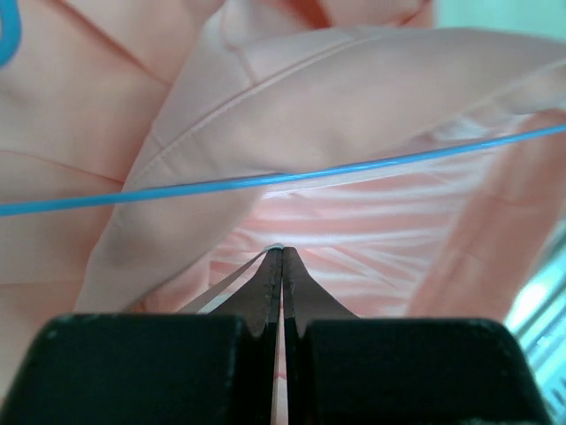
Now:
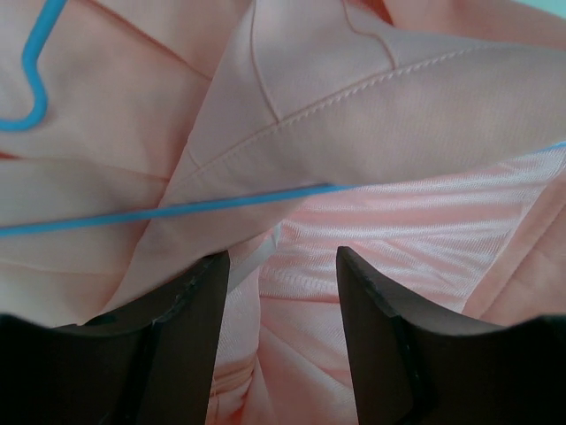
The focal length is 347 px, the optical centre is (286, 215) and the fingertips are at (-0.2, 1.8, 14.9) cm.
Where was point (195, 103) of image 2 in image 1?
[153, 108]
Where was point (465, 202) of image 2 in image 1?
[403, 211]
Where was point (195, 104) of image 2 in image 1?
[153, 110]
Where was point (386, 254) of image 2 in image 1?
[337, 260]
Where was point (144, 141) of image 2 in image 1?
[100, 143]
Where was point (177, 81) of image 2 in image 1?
[135, 87]
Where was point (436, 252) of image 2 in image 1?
[381, 258]
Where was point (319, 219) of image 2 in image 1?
[273, 226]
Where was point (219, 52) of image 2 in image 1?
[179, 61]
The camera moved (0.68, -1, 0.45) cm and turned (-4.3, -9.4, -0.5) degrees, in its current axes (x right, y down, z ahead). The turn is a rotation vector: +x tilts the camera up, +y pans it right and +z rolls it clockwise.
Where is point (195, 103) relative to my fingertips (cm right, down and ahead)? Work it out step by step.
In image 1: (153, 108)
Lens distortion: small
Corrected for the turn = (153, 108) rotated by (4.3, 9.4, 0.5) degrees = (213, 84)
Disparity in y = 84 - 103 = -19 px
Pixels from centre = 84 - 215 = -131 px
Depth = (focal length * move down - pixels from centre * move ahead) / disparity = (347 * (-1) - (-131) * 0.45) / (-19) = (-347 - (-58.95)) / (-19) = -288.05 / (-19) = 15.2 cm
Right of the camera = (x - centre x) * depth / focal length = (195 - 286) * 15.2 / 347 = -4.0 cm
Down from the camera = (y - centre y) * depth / focal length = (103 - 215) * 15.2 / 347 = -4.9 cm
Offset = (right, down, depth) - fingertips = (-4.0, -4.9, 15.2) - (-0.2, 1.8, 14.9) = (-3.8, -6.7, 0.3) cm
Between the fingers? no
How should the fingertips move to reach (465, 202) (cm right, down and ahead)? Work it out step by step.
In image 1: (403, 211)
Lens distortion: small
Corrected for the turn = (403, 211) rotated by (4.3, 9.4, 0.5) degrees = (472, 185)
Disparity in y = 185 - 202 = -17 px
Pixels from centre = 185 - 215 = -30 px
Depth = (focal length * move down - pixels from centre * move ahead) / disparity = (347 * (-1) - (-30) * 0.45) / (-17) = (-347 - (-13.5)) / (-17) = -333.5 / (-17) = 19.6 cm
Right of the camera = (x - centre x) * depth / focal length = (465 - 286) * 19.6 / 347 = 10.1 cm
Down from the camera = (y - centre y) * depth / focal length = (202 - 215) * 19.6 / 347 = -0.7 cm
Offset = (right, down, depth) - fingertips = (10.1, -0.7, 19.6) - (-0.2, 1.8, 14.9) = (10.3, -2.5, 4.7) cm
Between the fingers? no
